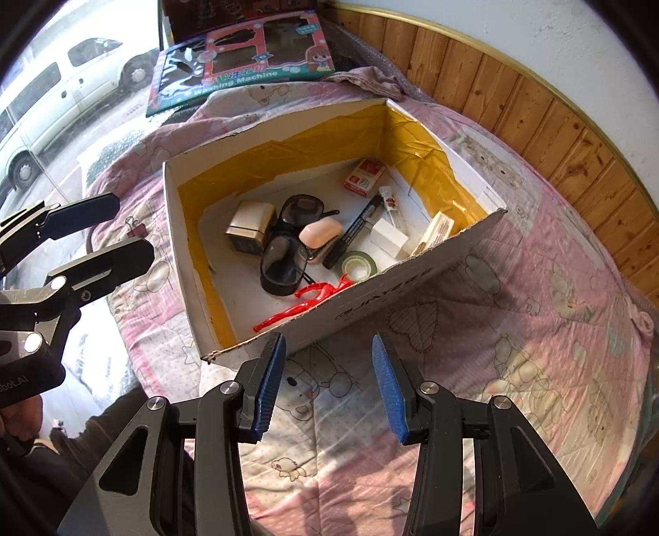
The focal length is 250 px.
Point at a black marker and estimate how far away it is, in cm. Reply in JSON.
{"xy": [356, 231], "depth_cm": 32.4}
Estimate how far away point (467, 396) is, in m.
0.239
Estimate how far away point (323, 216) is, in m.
0.332
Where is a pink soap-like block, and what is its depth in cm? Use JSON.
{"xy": [321, 231], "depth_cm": 28.9}
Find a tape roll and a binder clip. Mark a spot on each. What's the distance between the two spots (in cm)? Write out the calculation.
Tape roll: at (358, 264), depth: about 30.4 cm
Binder clip: at (134, 227), depth: about 32.1 cm
Gap in the image plane: about 35.6 cm
Depth gap = 32.1 - 30.4 = 1.7 cm
Total distance = sqrt(gap in the image plane^2 + depth gap^2) = sqrt(35.6^2 + 1.7^2) = 35.6 cm
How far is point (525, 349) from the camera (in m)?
0.261
